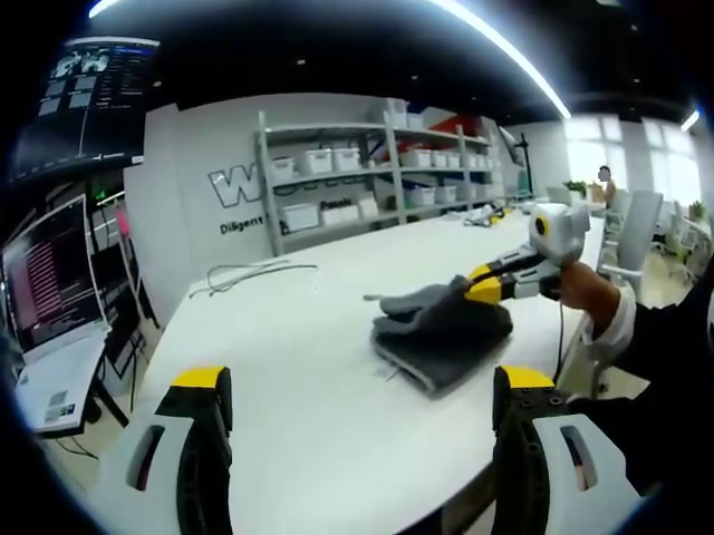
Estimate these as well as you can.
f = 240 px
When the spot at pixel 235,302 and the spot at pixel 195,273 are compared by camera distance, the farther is the spot at pixel 195,273.
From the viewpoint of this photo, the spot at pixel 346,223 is 3.016 m away.
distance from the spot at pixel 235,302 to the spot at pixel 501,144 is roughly 6.860 m
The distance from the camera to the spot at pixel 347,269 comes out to 0.808 m.
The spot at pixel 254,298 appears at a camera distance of 0.667 m.
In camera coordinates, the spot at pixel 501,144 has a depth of 4.906 m.
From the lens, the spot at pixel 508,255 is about 0.280 m away.
